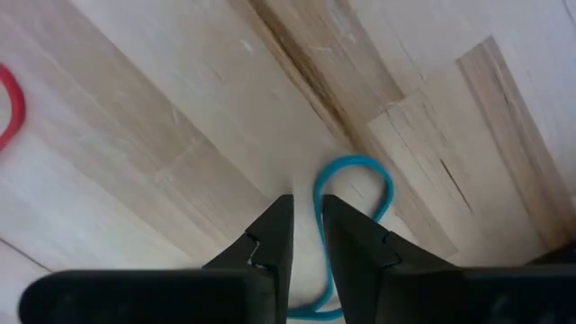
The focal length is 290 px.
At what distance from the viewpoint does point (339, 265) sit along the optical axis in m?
0.09

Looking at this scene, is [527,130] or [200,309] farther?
[527,130]

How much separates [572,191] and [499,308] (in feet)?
0.32

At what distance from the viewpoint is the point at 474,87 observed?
0.09 metres

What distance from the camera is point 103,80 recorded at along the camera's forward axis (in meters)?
0.09

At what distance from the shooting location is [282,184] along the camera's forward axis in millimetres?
102

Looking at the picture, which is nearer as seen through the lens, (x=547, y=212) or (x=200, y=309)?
(x=200, y=309)

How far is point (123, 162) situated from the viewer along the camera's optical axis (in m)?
0.10

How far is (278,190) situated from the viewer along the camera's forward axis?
4.04 inches

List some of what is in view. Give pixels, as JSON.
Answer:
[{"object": "blue band", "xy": [319, 202]}]

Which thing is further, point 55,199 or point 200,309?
point 55,199

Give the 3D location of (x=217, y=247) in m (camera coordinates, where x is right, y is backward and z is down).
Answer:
(-0.027, -0.114, 0.034)

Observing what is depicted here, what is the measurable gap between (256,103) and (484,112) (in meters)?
0.07

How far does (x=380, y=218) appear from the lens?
4.19 inches

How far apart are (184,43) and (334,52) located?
0.04 m

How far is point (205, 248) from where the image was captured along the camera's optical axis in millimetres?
114

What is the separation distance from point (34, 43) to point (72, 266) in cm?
8.7

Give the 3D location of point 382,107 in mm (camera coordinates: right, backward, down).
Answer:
(29, -90, -16)
